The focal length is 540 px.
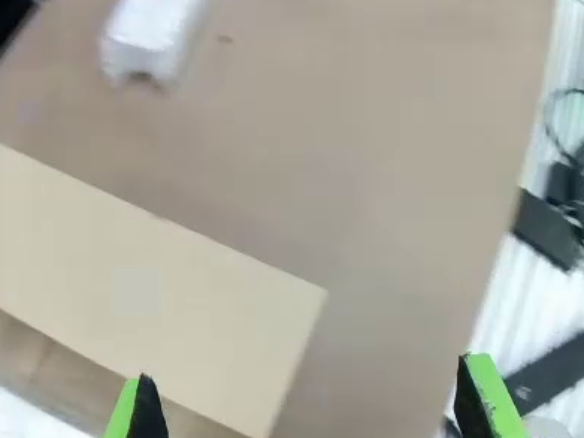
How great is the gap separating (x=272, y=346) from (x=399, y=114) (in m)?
0.301

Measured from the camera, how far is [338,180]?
53.6 centimetres

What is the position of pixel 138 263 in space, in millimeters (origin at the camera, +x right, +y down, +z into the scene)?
(-115, 33, 392)

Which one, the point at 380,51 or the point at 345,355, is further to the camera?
the point at 380,51

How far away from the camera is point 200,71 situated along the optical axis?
56.4 cm

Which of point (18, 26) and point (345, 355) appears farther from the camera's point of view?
point (18, 26)

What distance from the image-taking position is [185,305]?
15.18 inches

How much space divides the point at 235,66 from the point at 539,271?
0.471m

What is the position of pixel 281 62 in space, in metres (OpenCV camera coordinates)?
(-0.011, -0.171, 0.573)

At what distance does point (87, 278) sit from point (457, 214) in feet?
1.177

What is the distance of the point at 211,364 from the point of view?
1.228 feet

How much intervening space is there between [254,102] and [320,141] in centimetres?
8.1

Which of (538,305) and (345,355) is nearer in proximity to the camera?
(345,355)

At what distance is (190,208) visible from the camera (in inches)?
20.44

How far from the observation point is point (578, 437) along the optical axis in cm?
60.4

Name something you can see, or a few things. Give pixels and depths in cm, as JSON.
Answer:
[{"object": "box", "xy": [124, 287], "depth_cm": 38.6}]

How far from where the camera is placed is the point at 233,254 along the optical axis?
0.400 m

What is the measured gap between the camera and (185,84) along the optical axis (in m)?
0.559
